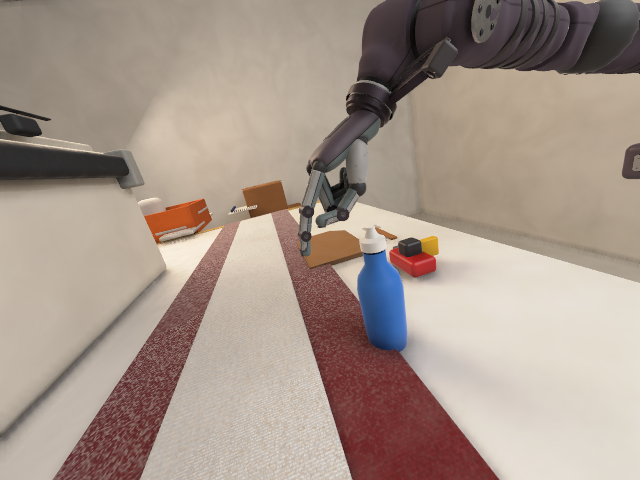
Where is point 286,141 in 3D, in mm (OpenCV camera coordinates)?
(-407, -1196, 2913)

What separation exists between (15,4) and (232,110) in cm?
188.6

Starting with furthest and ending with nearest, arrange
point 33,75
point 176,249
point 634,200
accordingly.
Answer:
point 33,75 > point 634,200 > point 176,249

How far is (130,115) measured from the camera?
2.490 m

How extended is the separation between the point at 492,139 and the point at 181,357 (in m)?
2.825

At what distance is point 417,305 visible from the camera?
456 millimetres

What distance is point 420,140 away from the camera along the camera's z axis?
10.412 ft

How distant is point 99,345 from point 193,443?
46.5 centimetres

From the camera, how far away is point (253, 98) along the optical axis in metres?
2.714

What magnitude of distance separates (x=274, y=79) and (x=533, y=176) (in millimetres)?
2720

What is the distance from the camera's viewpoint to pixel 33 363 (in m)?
0.439

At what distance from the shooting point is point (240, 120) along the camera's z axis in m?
2.739

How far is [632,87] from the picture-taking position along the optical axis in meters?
1.363

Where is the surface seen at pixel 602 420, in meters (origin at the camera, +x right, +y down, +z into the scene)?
(0.277, 0.177, 0.235)

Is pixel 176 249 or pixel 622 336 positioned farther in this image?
pixel 176 249

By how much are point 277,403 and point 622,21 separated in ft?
2.390

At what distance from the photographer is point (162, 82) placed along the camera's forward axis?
248.3cm

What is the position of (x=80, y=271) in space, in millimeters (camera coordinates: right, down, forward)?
(-594, 78, 595)

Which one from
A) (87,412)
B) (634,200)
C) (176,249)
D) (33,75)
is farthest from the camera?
(33,75)

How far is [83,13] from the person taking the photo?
2.216 metres

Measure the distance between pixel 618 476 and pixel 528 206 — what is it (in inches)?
98.50

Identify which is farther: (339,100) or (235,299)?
(339,100)
